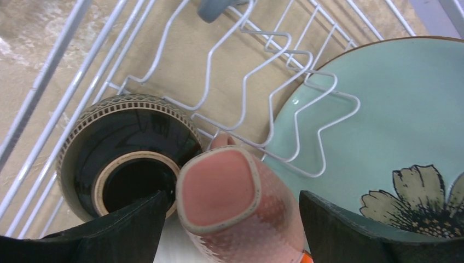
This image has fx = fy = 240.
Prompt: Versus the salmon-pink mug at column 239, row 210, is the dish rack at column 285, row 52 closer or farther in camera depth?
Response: farther

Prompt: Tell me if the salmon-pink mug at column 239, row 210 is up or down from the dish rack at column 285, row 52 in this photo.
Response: down

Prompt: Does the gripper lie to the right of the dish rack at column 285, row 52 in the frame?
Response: no

